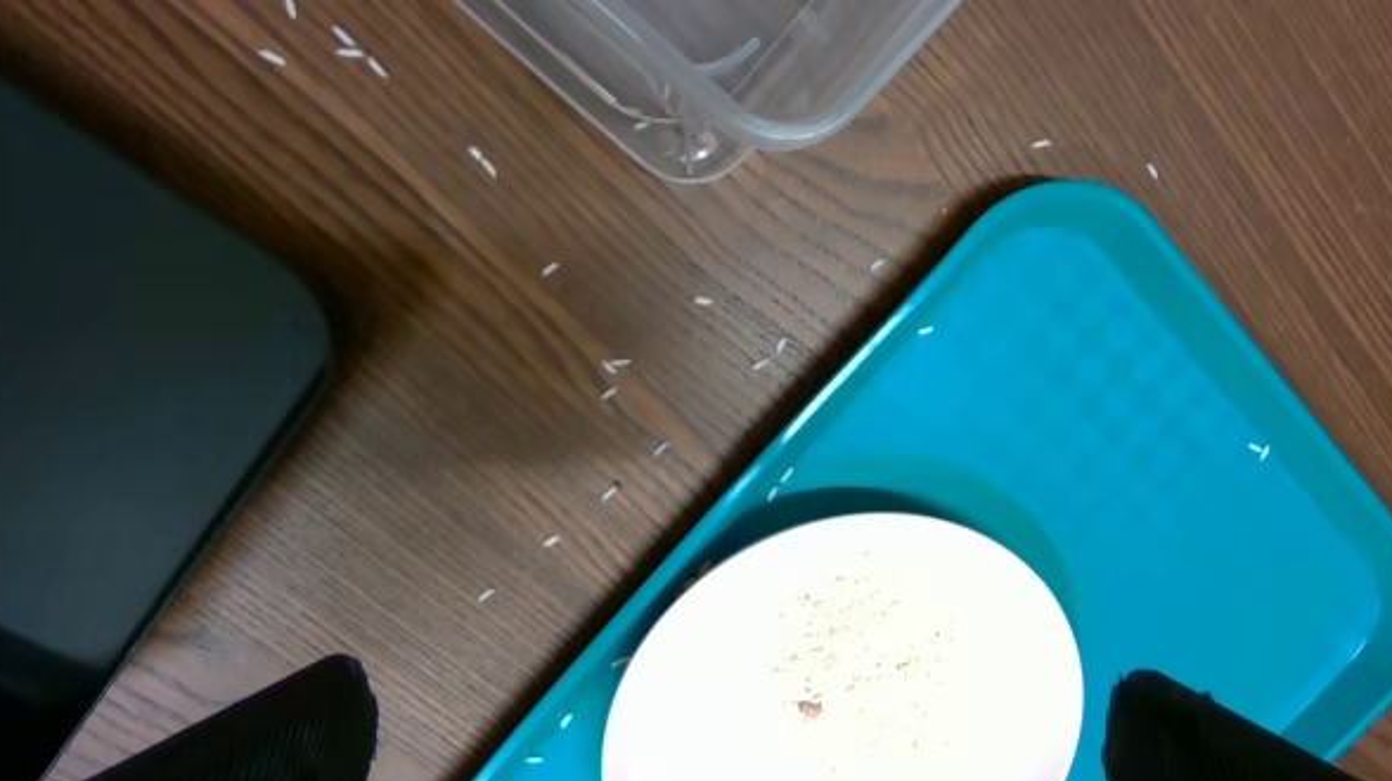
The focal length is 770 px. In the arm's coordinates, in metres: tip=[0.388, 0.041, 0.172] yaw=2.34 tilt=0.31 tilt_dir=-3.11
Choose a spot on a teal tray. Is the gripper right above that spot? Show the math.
Teal tray: pixel (1168, 405)
Going straight down, the gripper lands at: (631, 413)
Offset right in the image ≈ 0.210 m
Offset up in the image ≈ -0.004 m
Image right, in the arm's axes = (cos(yaw), sin(yaw)) = (cos(2.34), sin(2.34)) = (-0.696, 0.718)
Image up, in the arm's axes = (-sin(yaw), cos(yaw)) = (-0.718, -0.696)
Move = offset right × image right + offset up × image up = 0.210 × (-0.696, 0.718) + (-0.004) × (-0.718, -0.696) = (-0.143, 0.154) m
Goal = tip + move = (0.388, 0.041) + (-0.143, 0.154) = (0.245, 0.195) m
Length of the move = √((-0.143)² + 0.154²) = 0.210 m
Lined up (within 0.02 m)? 0.210 ≥ 0.02, so no
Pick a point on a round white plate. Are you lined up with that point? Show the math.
Round white plate: pixel (848, 687)
Going straight down, the gripper lands at: (631, 413)
Offset right in the image ≈ 0.080 m
Offset up in the image ≈ -0.110 m
Image right, in the arm's axes = (cos(yaw), sin(yaw)) = (cos(2.34), sin(2.34)) = (-0.696, 0.718)
Image up, in the arm's axes = (-sin(yaw), cos(yaw)) = (-0.718, -0.696)
Move = offset right × image right + offset up × image up = 0.080 × (-0.696, 0.718) + (-0.110) × (-0.718, -0.696) = (0.023, 0.134) m
Goal = tip + move = (0.388, 0.041) + (0.023, 0.134) = (0.411, 0.175) m
Length of the move = √(0.023² + 0.134²) = 0.136 m
Lined up (within 0.02 m)? 0.136 ≥ 0.02, so no
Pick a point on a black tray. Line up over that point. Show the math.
Black tray: pixel (126, 427)
Going straight down, the gripper lands at: (631, 413)
Offset right in the image ≈ -0.153 m
Offset up in the image ≈ 0.002 m
Image right, in the arm's axes = (cos(yaw), sin(yaw)) = (cos(2.34), sin(2.34)) = (-0.696, 0.718)
Image up, in the arm's axes = (-sin(yaw), cos(yaw)) = (-0.718, -0.696)
Move = offset right × image right + offset up × image up = -0.153 × (-0.696, 0.718) + 0.002 × (-0.718, -0.696) = (0.105, -0.111) m
Goal = tip + move = (0.388, 0.041) + (0.105, -0.111) = (0.493, -0.070) m
Length of the move = √(0.105² + (-0.111)²) = 0.153 m
Lined up before the move (within 0.02 m)? 0.153 ≥ 0.02, so no
